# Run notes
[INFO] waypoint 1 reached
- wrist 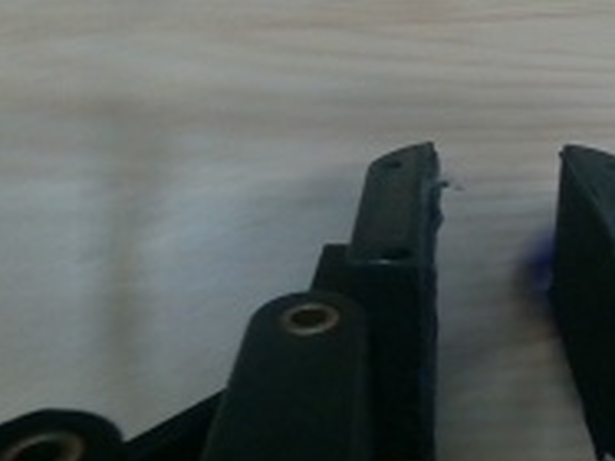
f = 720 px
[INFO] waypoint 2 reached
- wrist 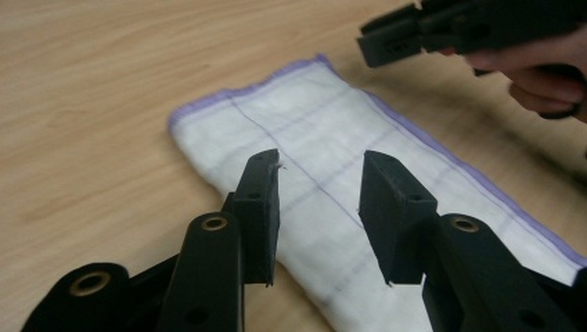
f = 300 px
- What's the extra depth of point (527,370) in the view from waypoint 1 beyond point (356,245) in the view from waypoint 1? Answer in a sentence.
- Compared with point (356,245) in the view from waypoint 1, point (527,370) in the view from waypoint 1 is farther from the lens by 1.1 in.
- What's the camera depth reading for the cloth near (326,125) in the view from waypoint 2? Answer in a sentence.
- From the lens, the cloth near (326,125) in the view from waypoint 2 is about 8.4 in away.
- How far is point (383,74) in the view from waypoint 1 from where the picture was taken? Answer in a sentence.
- The distance from the camera to point (383,74) in the view from waypoint 1 is 5.1 in.
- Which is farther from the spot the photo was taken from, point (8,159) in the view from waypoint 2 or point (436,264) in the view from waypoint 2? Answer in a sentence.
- Between point (8,159) in the view from waypoint 2 and point (436,264) in the view from waypoint 2, the greater distance from the camera belongs to point (8,159) in the view from waypoint 2.
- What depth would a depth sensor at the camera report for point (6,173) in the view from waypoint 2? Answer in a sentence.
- Looking through the camera, point (6,173) in the view from waypoint 2 is about 6.3 in away.
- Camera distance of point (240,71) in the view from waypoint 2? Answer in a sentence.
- Looking through the camera, point (240,71) in the view from waypoint 2 is about 9.4 in away.
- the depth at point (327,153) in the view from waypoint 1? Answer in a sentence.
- The depth of point (327,153) in the view from waypoint 1 is 4.9 in.
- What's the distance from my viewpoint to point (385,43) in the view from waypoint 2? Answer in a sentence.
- The camera is separated from point (385,43) in the view from waypoint 2 by 7.9 in.
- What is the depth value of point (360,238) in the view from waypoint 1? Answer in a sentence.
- Point (360,238) in the view from waypoint 1 is at a depth of 3.2 in.
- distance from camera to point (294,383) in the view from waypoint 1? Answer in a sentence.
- The estimated depth of point (294,383) in the view from waypoint 1 from the camera is 2.6 in.
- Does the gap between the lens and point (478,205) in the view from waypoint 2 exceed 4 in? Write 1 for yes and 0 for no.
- 1
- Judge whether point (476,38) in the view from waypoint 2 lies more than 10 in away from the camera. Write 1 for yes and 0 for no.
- 0
